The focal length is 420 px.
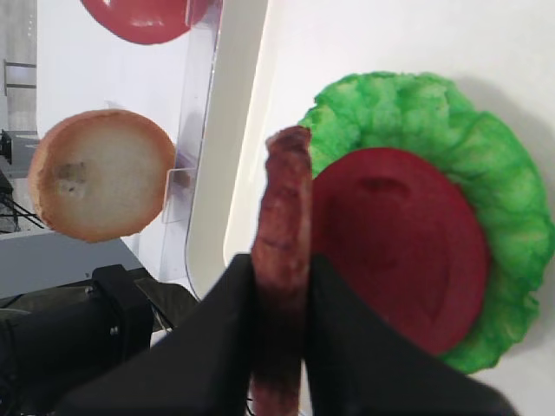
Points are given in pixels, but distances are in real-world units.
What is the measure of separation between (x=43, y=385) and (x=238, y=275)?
1.259 feet

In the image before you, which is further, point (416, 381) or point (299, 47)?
point (299, 47)

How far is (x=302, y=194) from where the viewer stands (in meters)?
0.104

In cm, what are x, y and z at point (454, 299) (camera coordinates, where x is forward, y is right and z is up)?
(13.7, 5.6, -3.4)

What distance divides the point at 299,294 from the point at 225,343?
0.030m

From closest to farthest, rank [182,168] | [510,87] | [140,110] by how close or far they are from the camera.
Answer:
[510,87] → [182,168] → [140,110]

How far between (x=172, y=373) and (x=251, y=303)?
0.039m

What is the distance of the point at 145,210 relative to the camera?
1.037ft

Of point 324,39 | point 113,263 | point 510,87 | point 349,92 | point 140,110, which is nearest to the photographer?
point 510,87

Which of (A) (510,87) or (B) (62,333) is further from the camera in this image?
(B) (62,333)

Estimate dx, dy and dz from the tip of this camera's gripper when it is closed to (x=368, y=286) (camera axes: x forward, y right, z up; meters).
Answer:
(0.040, 0.035, -0.010)

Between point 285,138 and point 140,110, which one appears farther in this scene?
point 140,110

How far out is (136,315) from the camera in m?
0.434

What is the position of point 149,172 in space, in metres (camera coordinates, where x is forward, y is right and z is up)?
(0.307, -0.094, 0.016)

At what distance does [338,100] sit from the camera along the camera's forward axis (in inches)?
6.96

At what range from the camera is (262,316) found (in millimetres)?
102

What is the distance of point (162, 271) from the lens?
1.068 ft

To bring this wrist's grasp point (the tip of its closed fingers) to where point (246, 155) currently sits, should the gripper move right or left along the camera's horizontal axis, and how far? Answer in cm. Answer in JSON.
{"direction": "left", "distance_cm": 2.1}

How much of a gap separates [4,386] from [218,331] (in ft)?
1.307

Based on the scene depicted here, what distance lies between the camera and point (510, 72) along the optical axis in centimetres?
14.8

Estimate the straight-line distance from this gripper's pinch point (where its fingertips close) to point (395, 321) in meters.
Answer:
0.057

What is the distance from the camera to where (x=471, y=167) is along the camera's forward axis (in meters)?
0.140

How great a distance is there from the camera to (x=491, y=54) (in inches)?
5.98

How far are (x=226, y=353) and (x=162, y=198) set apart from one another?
26.5 cm

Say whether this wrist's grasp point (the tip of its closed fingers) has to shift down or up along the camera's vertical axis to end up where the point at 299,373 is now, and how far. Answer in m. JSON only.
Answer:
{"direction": "down", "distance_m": 0.020}

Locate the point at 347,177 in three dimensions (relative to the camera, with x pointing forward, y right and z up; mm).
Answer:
(165, 26, 7)

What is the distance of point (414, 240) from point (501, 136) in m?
0.043
